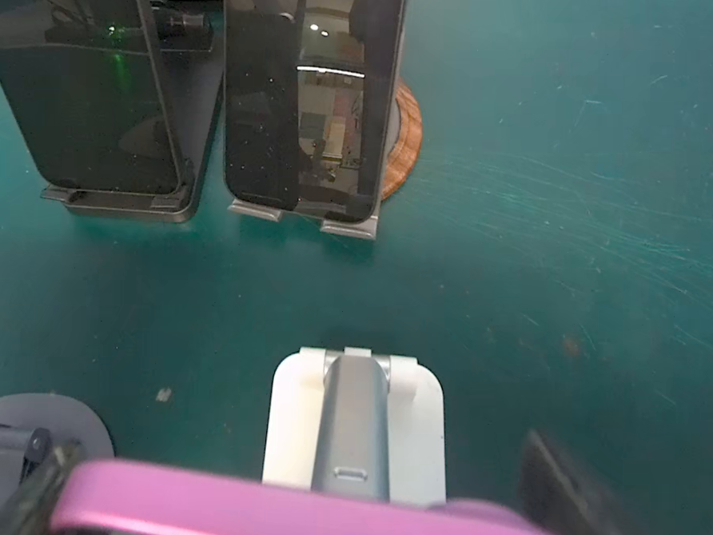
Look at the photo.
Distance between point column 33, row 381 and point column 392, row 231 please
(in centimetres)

about 17.2 centimetres

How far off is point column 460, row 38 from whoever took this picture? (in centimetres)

about 30.5 centimetres

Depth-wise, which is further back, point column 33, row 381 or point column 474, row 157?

point column 474, row 157

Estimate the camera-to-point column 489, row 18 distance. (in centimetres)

about 31.0 centimetres

